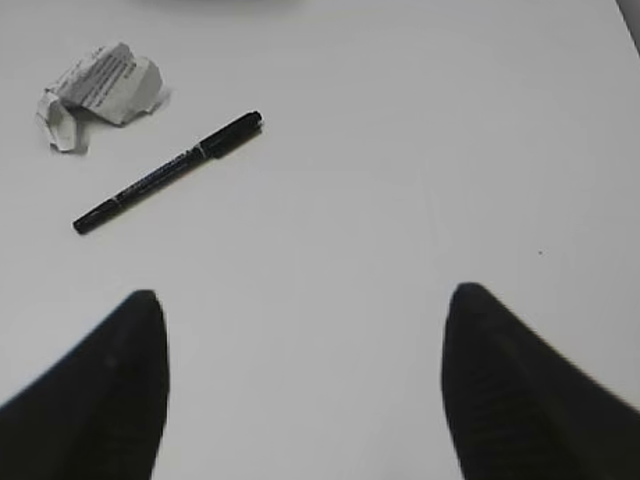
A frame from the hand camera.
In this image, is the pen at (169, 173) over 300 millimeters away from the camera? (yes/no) yes
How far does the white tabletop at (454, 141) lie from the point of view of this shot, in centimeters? 45.6 centimeters
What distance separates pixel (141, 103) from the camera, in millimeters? 451 millimeters
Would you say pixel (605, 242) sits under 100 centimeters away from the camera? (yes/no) yes
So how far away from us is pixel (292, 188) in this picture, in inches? 16.8 inches
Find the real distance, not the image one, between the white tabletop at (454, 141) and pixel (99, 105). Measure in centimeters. 23.4 centimeters
